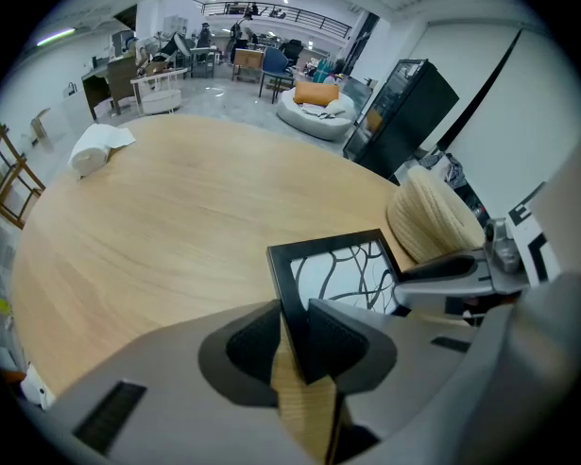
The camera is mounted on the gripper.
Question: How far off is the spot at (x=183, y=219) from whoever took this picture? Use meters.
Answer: The spot at (x=183, y=219) lies at roughly 0.119 m from the camera.

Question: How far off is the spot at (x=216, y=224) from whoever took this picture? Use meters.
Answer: The spot at (x=216, y=224) lies at roughly 0.127 m from the camera.

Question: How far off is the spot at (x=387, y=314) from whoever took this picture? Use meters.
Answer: The spot at (x=387, y=314) lies at roughly 0.122 m from the camera.

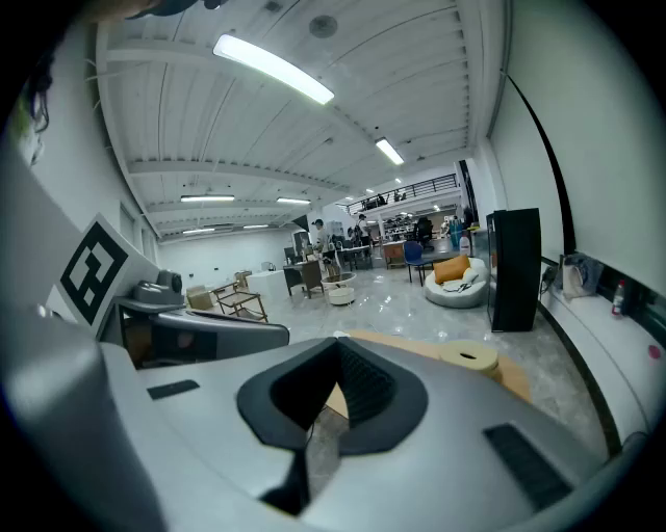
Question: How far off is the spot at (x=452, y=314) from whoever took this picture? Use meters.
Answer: The spot at (x=452, y=314) lies at roughly 1.465 m from the camera.

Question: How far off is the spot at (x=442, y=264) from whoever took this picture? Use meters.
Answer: The spot at (x=442, y=264) lies at roughly 2.031 m from the camera.

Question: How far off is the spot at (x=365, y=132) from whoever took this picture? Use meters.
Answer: The spot at (x=365, y=132) lies at roughly 2.234 m from the camera.

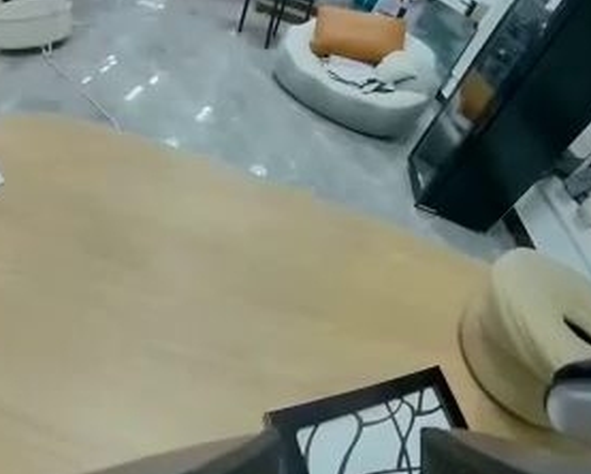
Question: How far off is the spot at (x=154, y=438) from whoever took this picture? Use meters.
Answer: The spot at (x=154, y=438) lies at roughly 0.163 m from the camera.

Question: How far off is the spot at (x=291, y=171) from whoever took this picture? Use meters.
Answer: The spot at (x=291, y=171) lies at roughly 1.188 m from the camera.

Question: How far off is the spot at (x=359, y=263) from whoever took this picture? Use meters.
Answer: The spot at (x=359, y=263) lies at roughly 0.311 m from the camera.

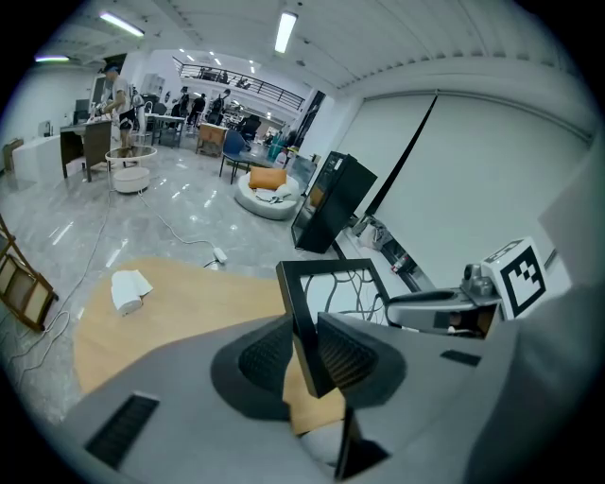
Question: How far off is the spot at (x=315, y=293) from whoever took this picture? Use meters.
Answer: The spot at (x=315, y=293) lies at roughly 0.123 m from the camera.

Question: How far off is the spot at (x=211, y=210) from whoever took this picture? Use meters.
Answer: The spot at (x=211, y=210) lies at roughly 1.404 m from the camera.

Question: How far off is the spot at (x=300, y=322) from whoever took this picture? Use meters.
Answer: The spot at (x=300, y=322) lies at roughly 0.107 m from the camera.

